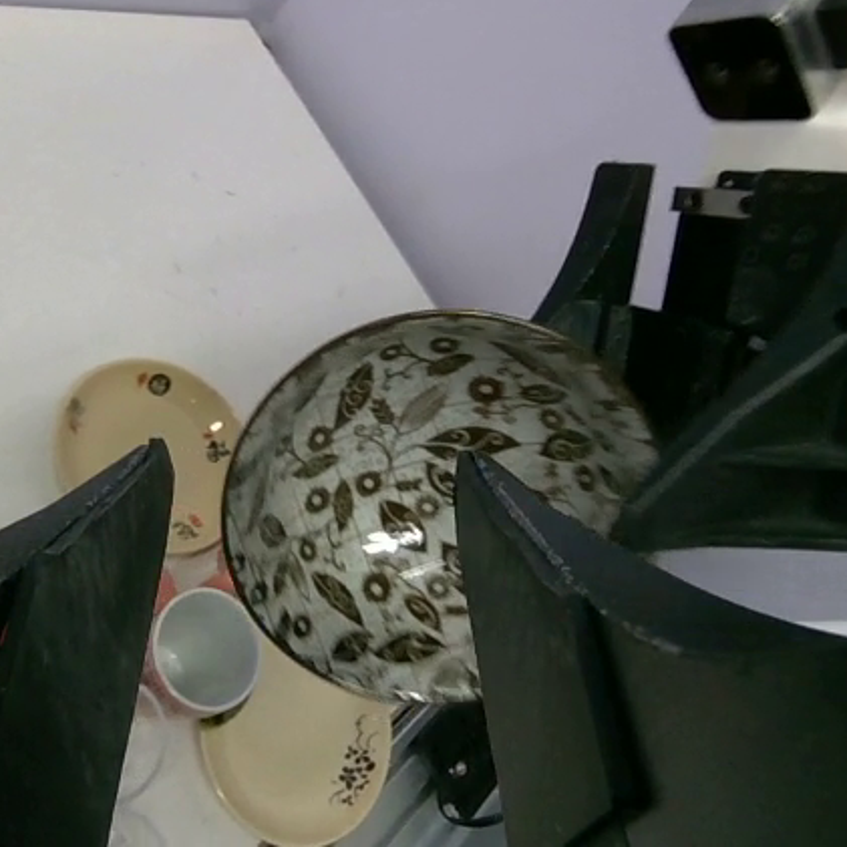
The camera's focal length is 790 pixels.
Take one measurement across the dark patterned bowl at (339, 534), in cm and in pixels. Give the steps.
Actual span: about 11.7 cm
Edge pixels: (287, 653), (543, 328)
Span in the image = sqrt((543 - 287)^2 + (653 - 328)^2) = 414 px
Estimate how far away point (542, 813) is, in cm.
8.7
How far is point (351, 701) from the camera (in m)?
0.581
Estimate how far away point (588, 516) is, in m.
0.232
